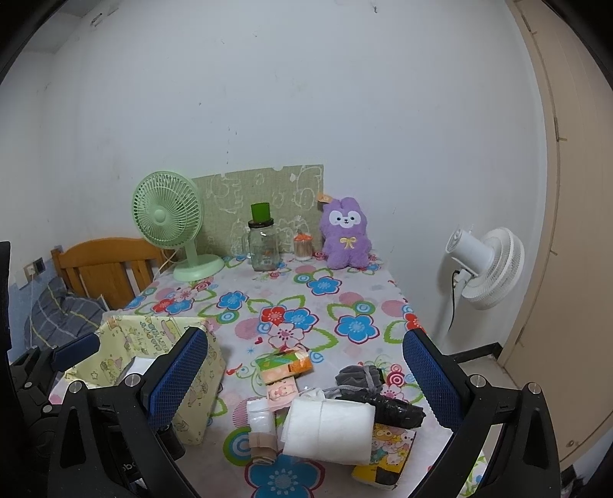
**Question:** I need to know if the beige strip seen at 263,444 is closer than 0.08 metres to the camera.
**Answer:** No

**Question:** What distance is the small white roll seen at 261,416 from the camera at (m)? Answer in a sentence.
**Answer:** Looking through the camera, the small white roll seen at 261,416 is about 0.238 metres away.

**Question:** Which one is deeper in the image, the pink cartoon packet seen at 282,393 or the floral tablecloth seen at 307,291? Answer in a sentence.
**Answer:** Seen from the camera, of the floral tablecloth seen at 307,291 and the pink cartoon packet seen at 282,393 the further one is the floral tablecloth.

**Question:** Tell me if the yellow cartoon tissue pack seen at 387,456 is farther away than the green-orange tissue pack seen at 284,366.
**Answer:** No

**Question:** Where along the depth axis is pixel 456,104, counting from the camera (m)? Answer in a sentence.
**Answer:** From the lens, pixel 456,104 is about 0.567 metres away.

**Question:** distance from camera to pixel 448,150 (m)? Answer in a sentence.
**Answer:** From the lens, pixel 448,150 is about 0.642 metres away.

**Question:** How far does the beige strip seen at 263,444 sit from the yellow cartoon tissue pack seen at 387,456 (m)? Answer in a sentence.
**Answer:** The estimated distance from the beige strip seen at 263,444 to the yellow cartoon tissue pack seen at 387,456 is 0.132 metres.

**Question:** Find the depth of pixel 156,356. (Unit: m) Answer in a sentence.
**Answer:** Pixel 156,356 has a depth from the camera of 0.322 metres.

